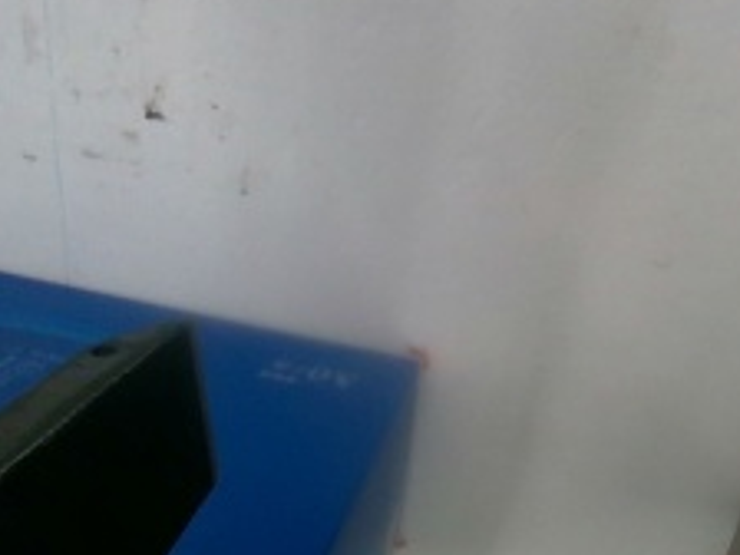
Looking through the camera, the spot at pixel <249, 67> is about 27.2 centimeters away.
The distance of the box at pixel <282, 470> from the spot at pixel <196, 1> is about 16.5 centimeters.
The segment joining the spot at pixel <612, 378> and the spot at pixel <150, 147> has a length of 20.0 centimeters.
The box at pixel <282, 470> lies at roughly 22.1 centimeters from the camera.
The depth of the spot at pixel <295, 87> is 26.9 centimeters.
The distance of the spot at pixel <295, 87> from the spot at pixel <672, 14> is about 13.2 centimeters.
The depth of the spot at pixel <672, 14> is 22.8 centimeters.
